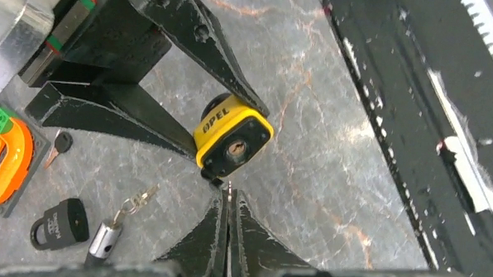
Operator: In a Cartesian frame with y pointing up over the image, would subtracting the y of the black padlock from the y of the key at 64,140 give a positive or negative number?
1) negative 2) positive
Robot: 2)
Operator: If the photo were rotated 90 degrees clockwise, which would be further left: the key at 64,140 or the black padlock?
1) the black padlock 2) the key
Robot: 1)
